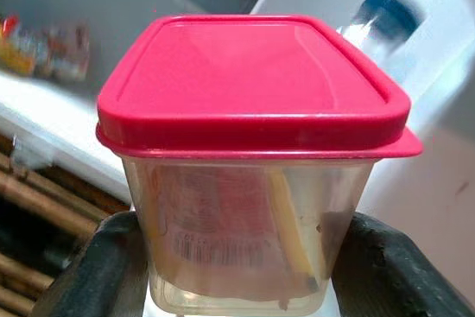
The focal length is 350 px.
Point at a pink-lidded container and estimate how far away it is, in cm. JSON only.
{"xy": [249, 124], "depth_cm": 6.1}
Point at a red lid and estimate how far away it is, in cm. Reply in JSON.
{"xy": [206, 87], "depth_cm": 7.4}
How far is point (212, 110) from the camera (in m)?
0.06
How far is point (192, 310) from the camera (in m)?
0.11
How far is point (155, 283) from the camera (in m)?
0.10
